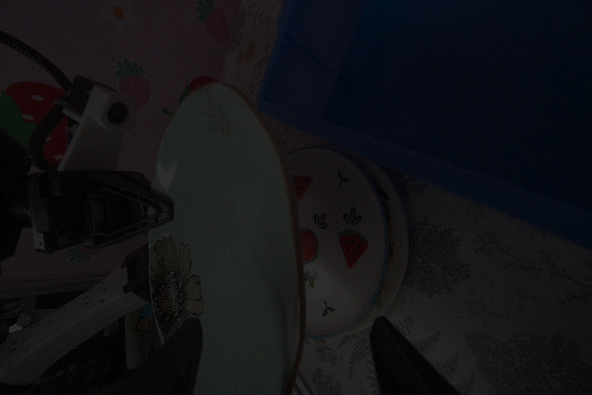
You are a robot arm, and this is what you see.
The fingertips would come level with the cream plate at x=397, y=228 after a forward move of 11.7 centimeters.
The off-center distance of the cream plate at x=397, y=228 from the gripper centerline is 10.5 centimeters to the right.
